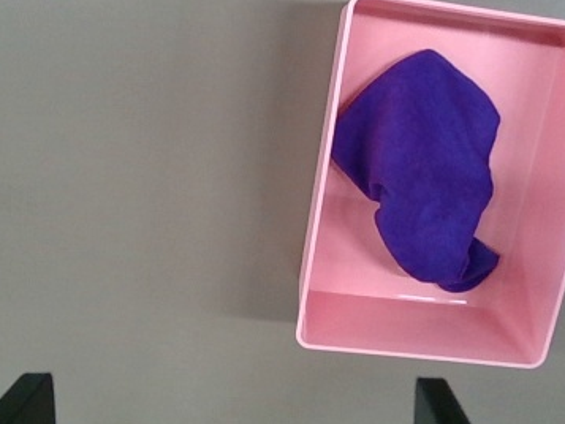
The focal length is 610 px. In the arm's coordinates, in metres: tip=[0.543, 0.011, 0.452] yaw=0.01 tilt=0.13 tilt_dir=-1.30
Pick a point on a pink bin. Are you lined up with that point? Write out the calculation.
Pink bin: at (317, 214)
Where the gripper would land: (249, 117)
Offset right in the picture ≈ 0.058 m
Offset up in the picture ≈ -0.074 m
Picture right, in the arm's axes = (cos(yaw), sin(yaw)) = (cos(0.01), sin(0.01)) = (1.000, 0.010)
Picture up, in the arm's axes = (-sin(yaw), cos(yaw)) = (-0.010, 1.000)
Move = offset right * picture right + offset up * picture up = 0.058 * (1.000, 0.010) + (-0.074) * (-0.010, 1.000) = (0.059, -0.073) m
Target = tip + move = (0.543, 0.011) + (0.059, -0.073) = (0.602, -0.062) m
Length of the move = sqrt(0.059^2 + (-0.073)^2) = 0.094 m
Lined up (within 0.02 m)? 0.094 >= 0.02, so no
